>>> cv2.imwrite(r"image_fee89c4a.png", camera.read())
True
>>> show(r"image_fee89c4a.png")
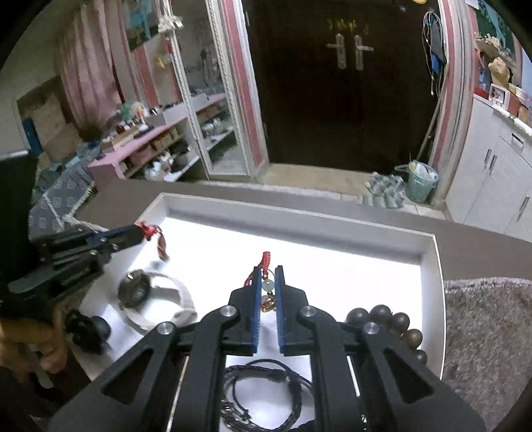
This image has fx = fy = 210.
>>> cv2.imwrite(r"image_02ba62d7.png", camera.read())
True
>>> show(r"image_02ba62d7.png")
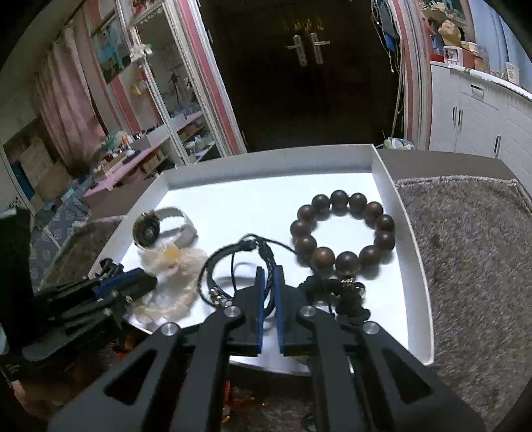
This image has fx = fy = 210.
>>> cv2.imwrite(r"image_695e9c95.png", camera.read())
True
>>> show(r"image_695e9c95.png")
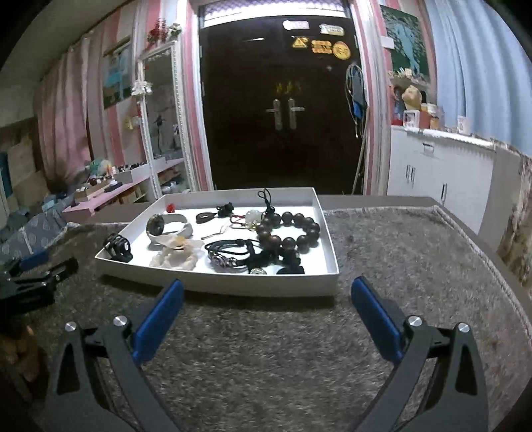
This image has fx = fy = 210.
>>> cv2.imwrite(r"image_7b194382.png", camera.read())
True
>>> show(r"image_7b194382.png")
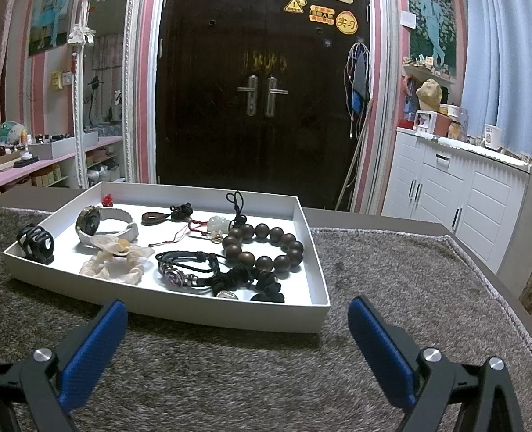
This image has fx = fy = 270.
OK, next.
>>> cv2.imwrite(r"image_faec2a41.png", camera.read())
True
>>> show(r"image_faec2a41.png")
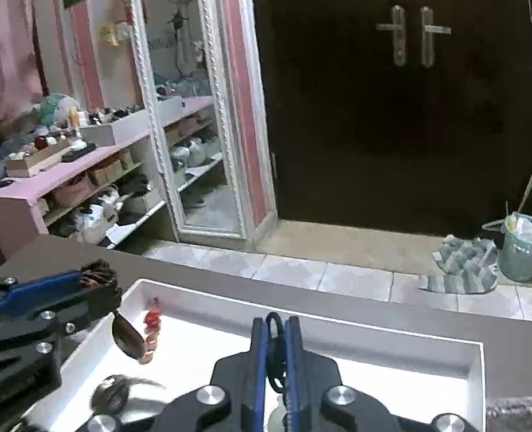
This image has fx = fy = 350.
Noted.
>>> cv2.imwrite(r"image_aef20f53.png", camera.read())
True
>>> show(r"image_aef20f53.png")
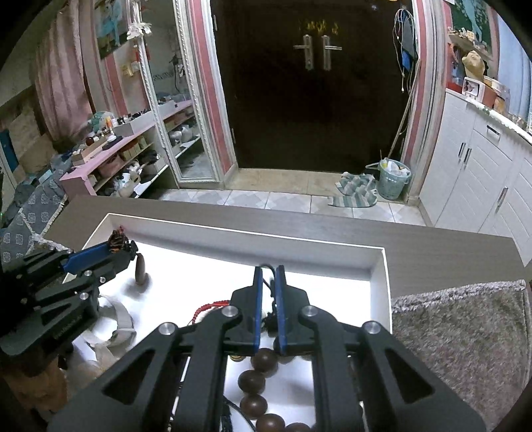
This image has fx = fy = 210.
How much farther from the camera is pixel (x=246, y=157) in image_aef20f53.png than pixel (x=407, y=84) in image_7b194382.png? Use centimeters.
46.0 centimeters
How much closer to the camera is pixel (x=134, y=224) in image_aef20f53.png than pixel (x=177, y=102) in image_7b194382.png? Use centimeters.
142.3 centimeters
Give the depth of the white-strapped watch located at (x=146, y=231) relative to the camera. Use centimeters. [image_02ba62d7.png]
21.5 centimeters
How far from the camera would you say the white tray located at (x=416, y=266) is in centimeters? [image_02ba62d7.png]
10.7 centimeters
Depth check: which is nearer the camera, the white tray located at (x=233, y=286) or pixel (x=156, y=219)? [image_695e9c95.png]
the white tray located at (x=233, y=286)
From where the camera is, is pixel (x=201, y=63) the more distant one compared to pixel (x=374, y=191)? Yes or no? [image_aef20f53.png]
no
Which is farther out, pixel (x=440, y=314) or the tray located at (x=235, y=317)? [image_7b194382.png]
pixel (x=440, y=314)
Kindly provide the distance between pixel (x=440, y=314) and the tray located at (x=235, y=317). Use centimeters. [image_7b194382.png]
21.9 centimeters
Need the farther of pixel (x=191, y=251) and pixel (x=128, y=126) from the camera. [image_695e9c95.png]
pixel (x=128, y=126)
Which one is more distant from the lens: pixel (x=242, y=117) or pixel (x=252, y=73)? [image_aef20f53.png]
pixel (x=242, y=117)
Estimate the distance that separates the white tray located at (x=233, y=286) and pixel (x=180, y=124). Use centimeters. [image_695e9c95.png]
152.1 centimeters
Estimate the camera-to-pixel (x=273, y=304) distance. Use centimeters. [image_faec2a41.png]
34.9 centimeters
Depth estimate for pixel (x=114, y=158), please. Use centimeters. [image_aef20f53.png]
101.9 centimeters
